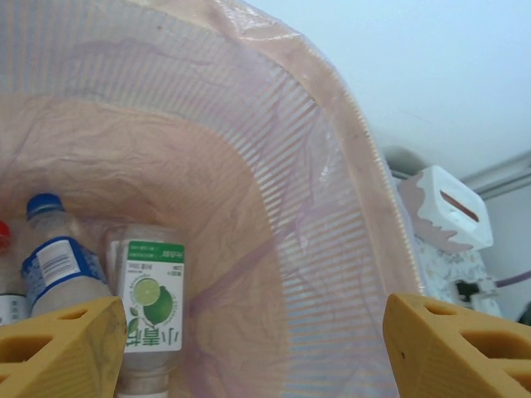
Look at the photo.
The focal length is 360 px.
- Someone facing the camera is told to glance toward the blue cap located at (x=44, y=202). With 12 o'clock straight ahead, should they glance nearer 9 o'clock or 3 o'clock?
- 3 o'clock
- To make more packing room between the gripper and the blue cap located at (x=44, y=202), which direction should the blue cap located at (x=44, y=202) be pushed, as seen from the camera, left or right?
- Left
